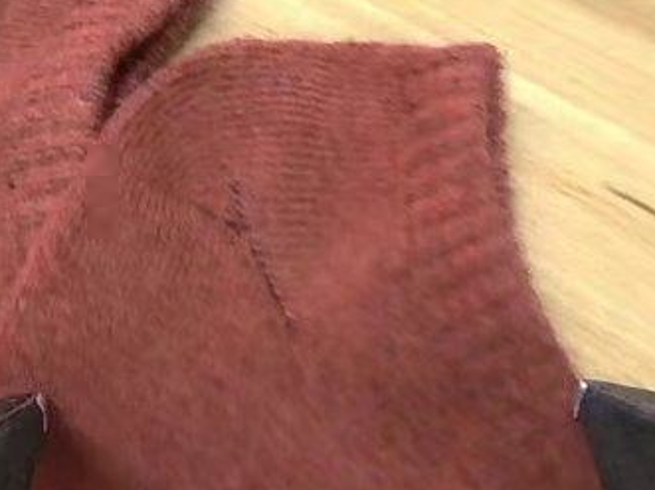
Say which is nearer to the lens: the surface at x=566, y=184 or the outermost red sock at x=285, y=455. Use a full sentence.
Between the surface at x=566, y=184 and the outermost red sock at x=285, y=455, the one that comes first in depth is the outermost red sock at x=285, y=455.
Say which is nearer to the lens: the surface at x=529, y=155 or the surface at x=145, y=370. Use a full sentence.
Between the surface at x=529, y=155 and the surface at x=145, y=370, the one that comes first in depth is the surface at x=145, y=370.
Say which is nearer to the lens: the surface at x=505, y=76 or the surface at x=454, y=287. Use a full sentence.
Between the surface at x=505, y=76 and the surface at x=454, y=287, the one that comes first in depth is the surface at x=454, y=287.
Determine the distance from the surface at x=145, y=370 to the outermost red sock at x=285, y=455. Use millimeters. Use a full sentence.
The estimated distance from the outermost red sock at x=285, y=455 to the surface at x=145, y=370 is 22 mm.
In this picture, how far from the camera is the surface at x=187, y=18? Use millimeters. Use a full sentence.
The photo places the surface at x=187, y=18 at a depth of 136 mm.
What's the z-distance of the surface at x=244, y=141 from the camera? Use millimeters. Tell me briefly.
The scene depth at the surface at x=244, y=141 is 121 mm.
